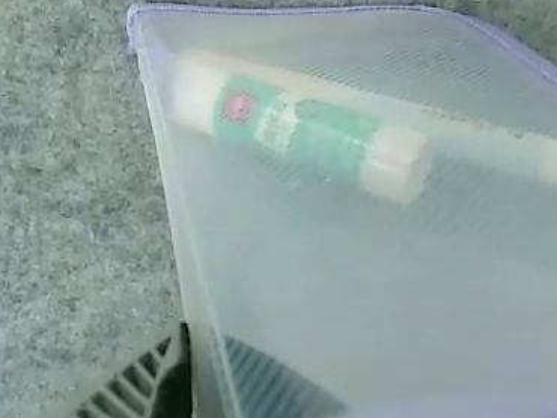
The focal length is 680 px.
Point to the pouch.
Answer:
[417, 280]

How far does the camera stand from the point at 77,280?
0.809ft

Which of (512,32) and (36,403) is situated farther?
(512,32)

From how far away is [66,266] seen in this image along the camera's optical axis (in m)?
0.25

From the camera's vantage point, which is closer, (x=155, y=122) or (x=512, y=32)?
(x=155, y=122)

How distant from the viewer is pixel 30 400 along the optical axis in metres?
0.24

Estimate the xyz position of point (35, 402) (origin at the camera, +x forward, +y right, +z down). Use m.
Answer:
(0.244, -0.089, 0.071)

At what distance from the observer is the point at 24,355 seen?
0.24 meters

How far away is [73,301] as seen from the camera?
0.808 feet

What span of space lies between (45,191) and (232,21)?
92 mm

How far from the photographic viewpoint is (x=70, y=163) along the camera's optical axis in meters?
0.25

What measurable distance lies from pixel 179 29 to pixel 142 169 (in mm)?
53

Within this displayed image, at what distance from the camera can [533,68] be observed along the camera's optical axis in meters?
0.27

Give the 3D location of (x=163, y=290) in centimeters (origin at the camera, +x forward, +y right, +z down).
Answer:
(25.1, -4.3, 3.1)

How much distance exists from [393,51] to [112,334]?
144 mm

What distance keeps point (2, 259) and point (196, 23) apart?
11.2 centimetres

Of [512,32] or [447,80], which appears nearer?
[447,80]

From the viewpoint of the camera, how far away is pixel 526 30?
269mm
